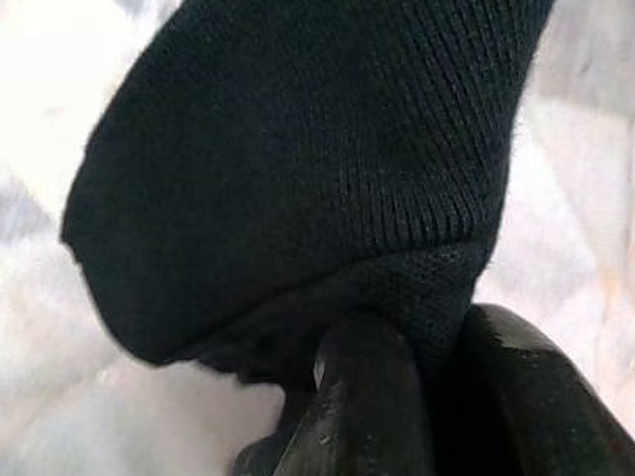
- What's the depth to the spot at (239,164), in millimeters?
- 105 mm.
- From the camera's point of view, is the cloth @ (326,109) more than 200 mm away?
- no
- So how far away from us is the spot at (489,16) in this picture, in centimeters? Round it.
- That's 7 cm.
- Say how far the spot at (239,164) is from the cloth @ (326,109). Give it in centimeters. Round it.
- Close to 2 cm.
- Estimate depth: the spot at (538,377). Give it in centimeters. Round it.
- It's 7 cm away.
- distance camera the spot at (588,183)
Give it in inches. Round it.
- Around 40 in.
